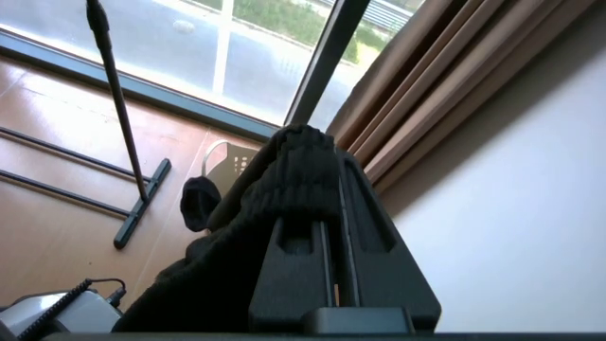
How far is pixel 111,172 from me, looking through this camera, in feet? 4.0
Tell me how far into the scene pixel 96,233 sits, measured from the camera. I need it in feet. 3.6
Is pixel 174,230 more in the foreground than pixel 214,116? yep
